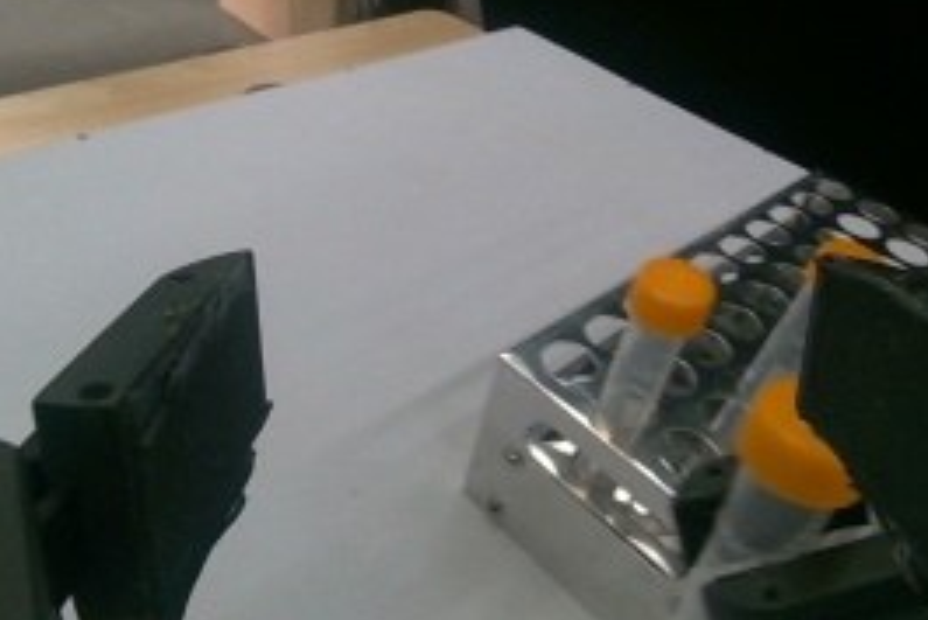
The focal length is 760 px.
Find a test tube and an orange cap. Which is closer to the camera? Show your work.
Test tube: at (674, 292), depth ≈ 19.7 cm
Orange cap: at (793, 464), depth ≈ 12.2 cm
Comparison: 12.2 < 19.7
Closer to the camera: orange cap
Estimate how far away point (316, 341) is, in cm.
34.1
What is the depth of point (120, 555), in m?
0.068
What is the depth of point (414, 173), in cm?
46.3
